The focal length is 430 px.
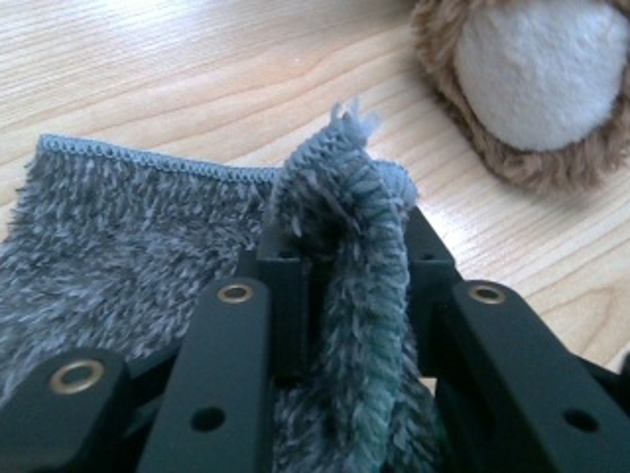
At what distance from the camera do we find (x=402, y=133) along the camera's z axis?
0.505 ft

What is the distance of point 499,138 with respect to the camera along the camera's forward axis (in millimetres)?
146

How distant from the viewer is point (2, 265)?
4.10 inches

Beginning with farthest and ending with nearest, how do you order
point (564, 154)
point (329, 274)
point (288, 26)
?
point (288, 26), point (564, 154), point (329, 274)

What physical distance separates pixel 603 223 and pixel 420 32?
0.093 metres

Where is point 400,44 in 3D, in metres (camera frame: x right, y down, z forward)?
(0.035, -0.079, 0.175)

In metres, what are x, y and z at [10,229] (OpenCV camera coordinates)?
(-0.078, -0.002, 0.108)

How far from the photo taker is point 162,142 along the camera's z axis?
0.137 metres

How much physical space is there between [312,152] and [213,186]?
4.1 centimetres

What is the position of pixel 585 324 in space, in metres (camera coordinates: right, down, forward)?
(0.082, 0.027, 0.130)

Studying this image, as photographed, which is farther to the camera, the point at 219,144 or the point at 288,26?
the point at 288,26

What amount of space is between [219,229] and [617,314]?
4.90 inches

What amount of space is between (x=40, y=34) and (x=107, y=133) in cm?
5.3

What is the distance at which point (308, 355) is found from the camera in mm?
85

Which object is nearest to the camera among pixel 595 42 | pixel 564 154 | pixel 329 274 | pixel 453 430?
pixel 453 430

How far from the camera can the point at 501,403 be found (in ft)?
0.179

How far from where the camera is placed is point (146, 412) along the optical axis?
63 millimetres

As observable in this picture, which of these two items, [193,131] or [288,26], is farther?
[288,26]

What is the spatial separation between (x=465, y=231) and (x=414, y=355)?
71 millimetres

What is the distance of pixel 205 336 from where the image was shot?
0.065m

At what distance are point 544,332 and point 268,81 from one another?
0.127m

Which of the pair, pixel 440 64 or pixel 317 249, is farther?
pixel 440 64

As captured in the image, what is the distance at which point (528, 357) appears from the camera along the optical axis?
0.191 feet
